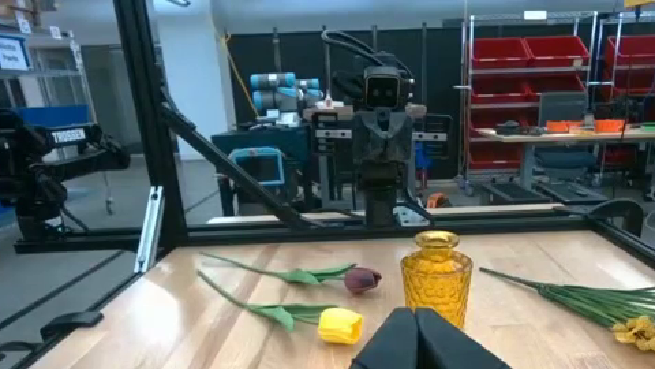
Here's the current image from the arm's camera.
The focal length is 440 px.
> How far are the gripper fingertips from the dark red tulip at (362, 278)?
0.432 m
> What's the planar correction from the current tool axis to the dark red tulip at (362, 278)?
left 0.027 m; down 0.168 m
